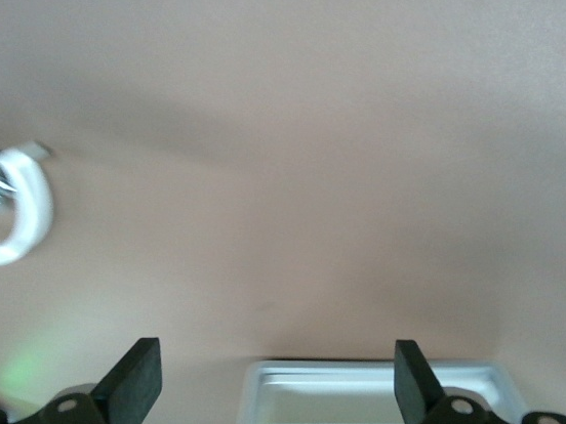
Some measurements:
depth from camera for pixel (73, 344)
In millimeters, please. About 491 millimeters from the camera.
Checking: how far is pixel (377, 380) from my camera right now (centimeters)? Maybe 44.9 centimeters.
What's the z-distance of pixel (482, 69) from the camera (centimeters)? That's 30.8 centimeters.
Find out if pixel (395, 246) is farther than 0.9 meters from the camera No
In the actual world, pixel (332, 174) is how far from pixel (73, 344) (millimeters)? Somewhere around 379 millimeters.
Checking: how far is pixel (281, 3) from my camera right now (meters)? 0.301 meters, roughly.
